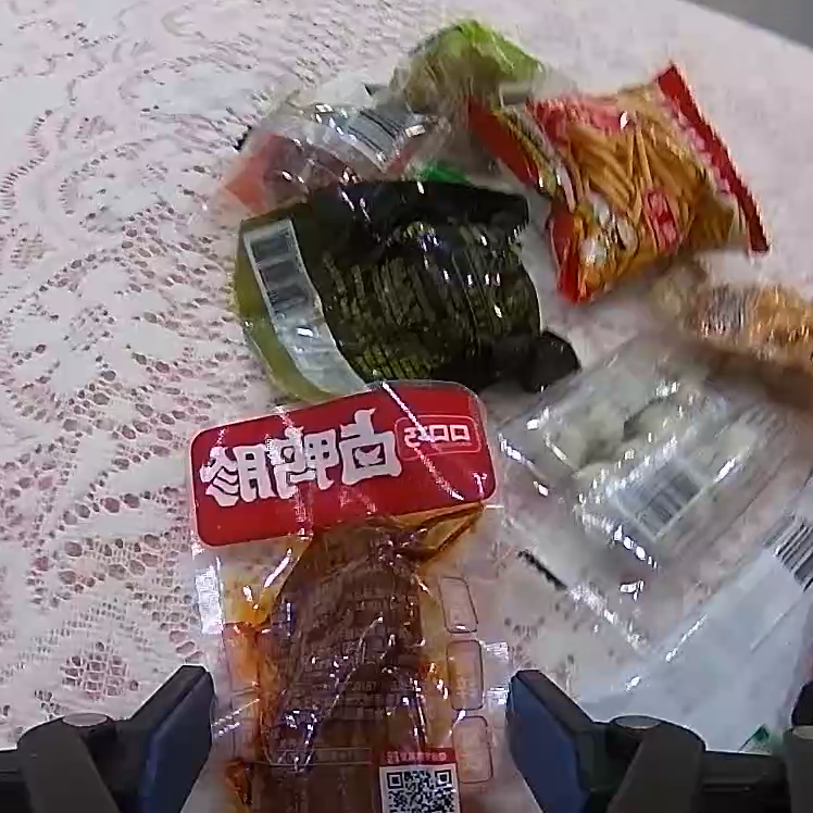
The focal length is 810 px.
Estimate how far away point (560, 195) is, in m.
0.249
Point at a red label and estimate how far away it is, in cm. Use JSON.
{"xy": [404, 448], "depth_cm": 16.5}
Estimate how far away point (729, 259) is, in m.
0.289
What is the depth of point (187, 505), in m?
0.193
